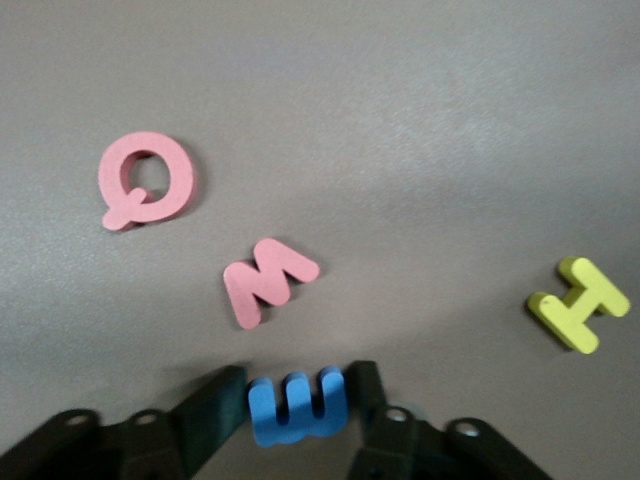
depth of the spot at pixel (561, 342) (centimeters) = 16.3
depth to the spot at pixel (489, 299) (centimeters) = 15.9
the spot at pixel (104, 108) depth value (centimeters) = 14.1
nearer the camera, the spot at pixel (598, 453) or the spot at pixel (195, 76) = spot at pixel (195, 76)
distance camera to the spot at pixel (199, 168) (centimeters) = 14.5
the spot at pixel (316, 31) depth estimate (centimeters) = 14.9
